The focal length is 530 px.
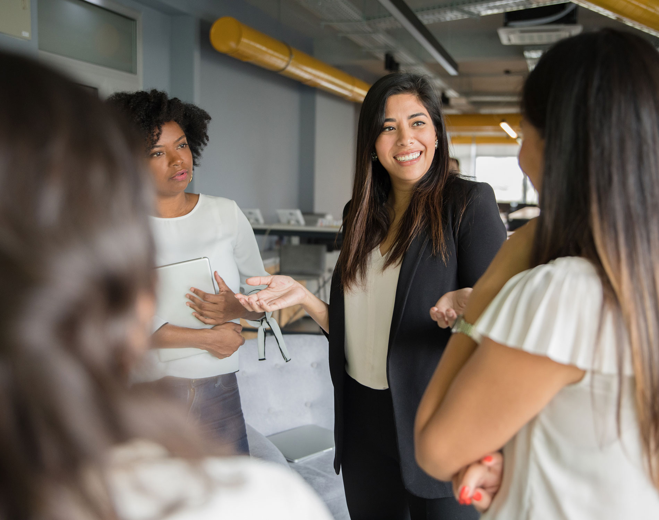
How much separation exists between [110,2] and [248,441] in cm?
422

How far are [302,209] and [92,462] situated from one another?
8361 mm

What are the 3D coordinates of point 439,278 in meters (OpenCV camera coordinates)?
(0.28, 0.05, 1.37)

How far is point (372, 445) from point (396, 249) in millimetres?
537

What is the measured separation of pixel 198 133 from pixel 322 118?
705 centimetres

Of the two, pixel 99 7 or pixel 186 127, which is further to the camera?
pixel 99 7

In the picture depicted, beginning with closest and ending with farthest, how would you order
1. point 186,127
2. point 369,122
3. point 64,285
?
point 64,285
point 369,122
point 186,127

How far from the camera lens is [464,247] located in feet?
4.45

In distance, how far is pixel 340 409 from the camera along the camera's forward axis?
1496 millimetres

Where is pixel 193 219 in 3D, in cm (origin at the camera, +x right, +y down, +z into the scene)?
(-41, -12, 160)

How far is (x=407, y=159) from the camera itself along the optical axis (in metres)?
1.50

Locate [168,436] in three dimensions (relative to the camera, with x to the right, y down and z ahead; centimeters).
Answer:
(-13, 14, 43)

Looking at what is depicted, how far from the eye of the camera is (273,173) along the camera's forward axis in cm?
779

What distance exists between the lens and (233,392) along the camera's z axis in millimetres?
1634

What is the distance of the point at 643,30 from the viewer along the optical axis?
16.5 feet

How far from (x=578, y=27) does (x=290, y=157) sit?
14.0 feet

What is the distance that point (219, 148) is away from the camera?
6441mm

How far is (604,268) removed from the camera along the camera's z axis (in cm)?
67

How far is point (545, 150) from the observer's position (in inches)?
28.6

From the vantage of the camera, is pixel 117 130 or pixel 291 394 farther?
pixel 291 394

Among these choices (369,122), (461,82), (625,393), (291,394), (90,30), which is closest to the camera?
(625,393)

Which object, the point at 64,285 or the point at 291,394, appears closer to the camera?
the point at 64,285

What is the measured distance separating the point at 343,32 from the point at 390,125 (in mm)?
5350
